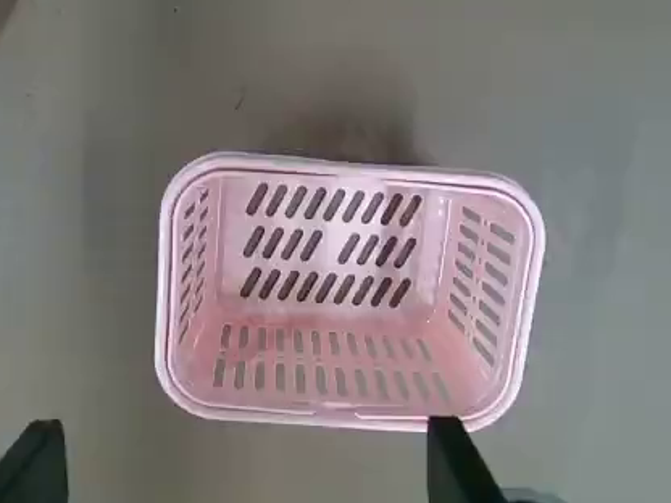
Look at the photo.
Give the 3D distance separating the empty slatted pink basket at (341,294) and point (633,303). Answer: About 29.0 cm
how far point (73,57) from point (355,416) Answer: About 39.4 cm
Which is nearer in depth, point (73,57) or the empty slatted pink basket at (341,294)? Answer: Point (73,57)
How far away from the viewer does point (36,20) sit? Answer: About 52.4 cm
